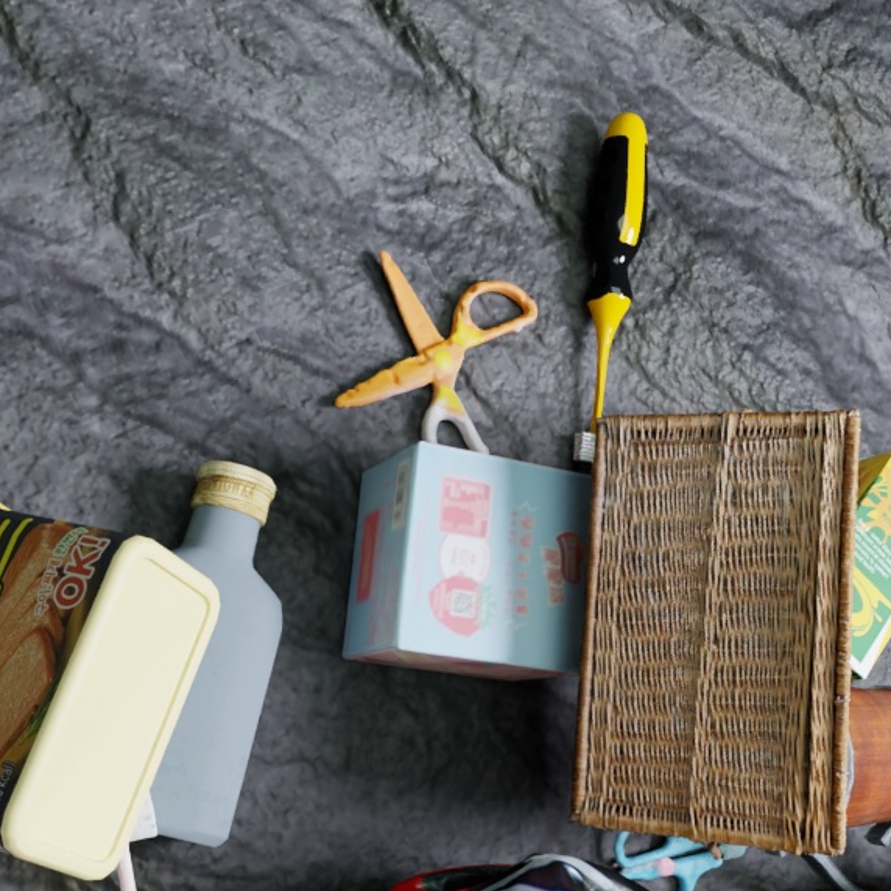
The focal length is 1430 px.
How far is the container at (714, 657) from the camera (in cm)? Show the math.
Edges: (723, 413), (708, 842)
Physical span ≈ 19.2 cm
Apparent span = √((723 − 708)² + (842 − 413)²) = 429 px
Depth = focal length × physical span ÷ apparent span = 1430 × 19.2 ÷ 429 = 64.0 cm
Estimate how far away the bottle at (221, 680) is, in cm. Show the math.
Edges: (240, 463), (204, 846)
Physical span ≈ 16.7 cm
Apparent span = √((240 − 204)² + (846 − 463)²) = 385 px
Depth = focal length × physical span ÷ apparent span = 1430 × 16.7 ÷ 385 = 62.0 cm
